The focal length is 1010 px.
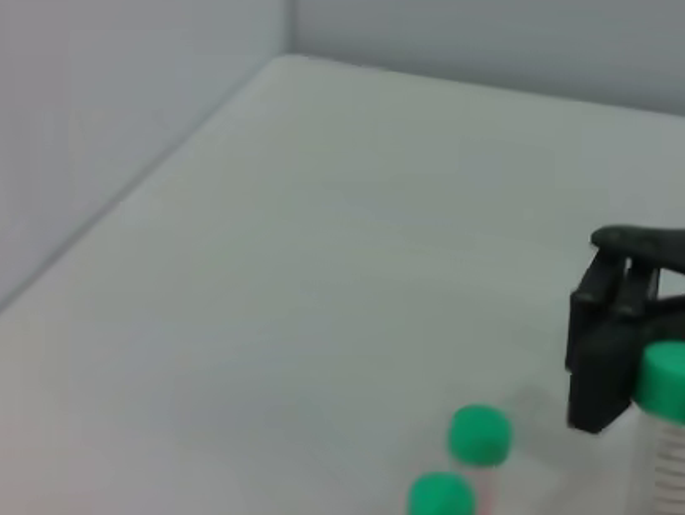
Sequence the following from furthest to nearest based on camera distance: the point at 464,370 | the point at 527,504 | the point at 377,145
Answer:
the point at 377,145 → the point at 464,370 → the point at 527,504

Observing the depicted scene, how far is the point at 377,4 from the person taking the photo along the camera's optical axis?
2.786ft

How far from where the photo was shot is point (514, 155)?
74.3 cm

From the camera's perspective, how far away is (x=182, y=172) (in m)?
0.70

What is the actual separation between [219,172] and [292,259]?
0.385ft

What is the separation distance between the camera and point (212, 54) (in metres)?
0.75

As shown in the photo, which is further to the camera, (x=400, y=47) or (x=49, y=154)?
(x=400, y=47)

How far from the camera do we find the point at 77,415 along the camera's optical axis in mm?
497

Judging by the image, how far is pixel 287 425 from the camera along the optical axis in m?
0.50

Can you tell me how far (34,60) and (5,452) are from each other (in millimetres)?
204

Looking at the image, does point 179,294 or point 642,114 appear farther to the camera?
point 642,114

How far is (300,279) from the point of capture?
601mm

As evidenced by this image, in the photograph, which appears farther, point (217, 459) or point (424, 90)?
point (424, 90)

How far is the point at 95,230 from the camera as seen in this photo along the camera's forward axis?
24.91 inches

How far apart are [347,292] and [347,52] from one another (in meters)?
0.35

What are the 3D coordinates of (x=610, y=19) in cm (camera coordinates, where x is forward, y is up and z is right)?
(80.2, 18.7, 21.0)

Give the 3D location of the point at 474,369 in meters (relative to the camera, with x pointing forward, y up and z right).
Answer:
(0.539, -0.060, 0.070)

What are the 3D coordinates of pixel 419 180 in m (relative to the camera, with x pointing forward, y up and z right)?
(0.705, 0.053, 0.053)

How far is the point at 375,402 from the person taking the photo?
20.19 inches

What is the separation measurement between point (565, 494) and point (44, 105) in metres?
0.34

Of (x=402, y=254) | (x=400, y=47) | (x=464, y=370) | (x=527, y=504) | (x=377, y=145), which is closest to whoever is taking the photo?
(x=527, y=504)

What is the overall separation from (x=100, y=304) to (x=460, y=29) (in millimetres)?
414

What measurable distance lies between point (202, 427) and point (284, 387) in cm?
4.9
